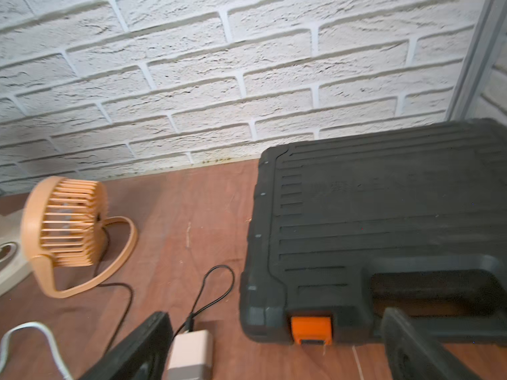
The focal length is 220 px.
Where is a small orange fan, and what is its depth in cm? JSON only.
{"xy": [63, 221], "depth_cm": 32.7}
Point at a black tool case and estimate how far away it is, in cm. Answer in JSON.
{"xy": [417, 214], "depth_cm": 24.9}
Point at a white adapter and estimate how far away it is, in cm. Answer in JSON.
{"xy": [190, 356], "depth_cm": 24.5}
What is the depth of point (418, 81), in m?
0.433
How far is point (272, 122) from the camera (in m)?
0.497
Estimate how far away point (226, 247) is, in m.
0.363
